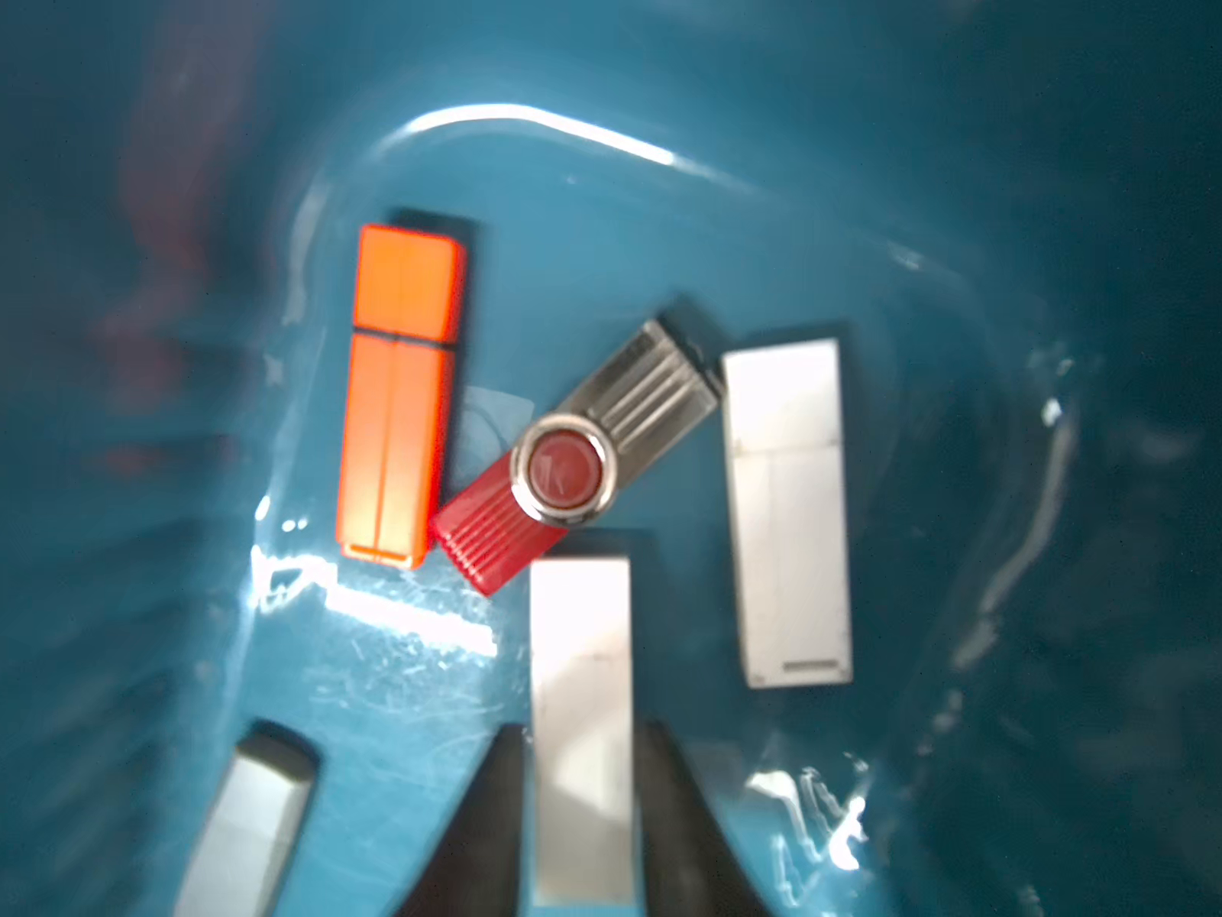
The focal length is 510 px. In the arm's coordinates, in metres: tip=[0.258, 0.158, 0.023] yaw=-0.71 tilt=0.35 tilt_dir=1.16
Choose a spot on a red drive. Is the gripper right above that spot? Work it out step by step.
Red drive: at (648, 396)
Spot straight below the gripper: (587, 750)
Gap right in the image: about 0.010 m
Gap up in the image: about 0.061 m
Image right, in the arm's axes = (cos(yaw), sin(yaw)) = (cos(-0.71), sin(-0.71)) = (0.758, -0.652)
Image up, in the arm's axes = (-sin(yaw), cos(yaw)) = (0.652, 0.758)
Move = gap right * image right + gap up * image up = 0.010 * (0.758, -0.652) + 0.061 * (0.652, 0.758) = (0.047, 0.040) m
Target = tip + move = (0.258, 0.158) + (0.047, 0.040) = (0.305, 0.198) m
Distance to move = sqrt(0.047^2 + 0.040^2) = 0.062 m
Lined up (within 0.02 m)? 0.062 >= 0.02, so no
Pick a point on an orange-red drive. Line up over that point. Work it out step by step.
Orange-red drive: at (413, 265)
Spot straight below the gripper: (587, 750)
Gap right in the image: about -0.029 m
Gap up in the image: about 0.080 m
Image right, in the arm's axes = (cos(yaw), sin(yaw)) = (cos(-0.71), sin(-0.71)) = (0.758, -0.652)
Image up, in the arm's axes = (-sin(yaw), cos(yaw)) = (0.652, 0.758)
Move = gap right * image right + gap up * image up = -0.029 * (0.758, -0.652) + 0.080 * (0.652, 0.758) = (0.030, 0.080) m
Target = tip + move = (0.258, 0.158) + (0.030, 0.080) = (0.288, 0.238) m
Distance to move = sqrt(0.030^2 + 0.080^2) = 0.085 m
Lined up before moving (within 0.02 m)? 0.085 >= 0.02, so no
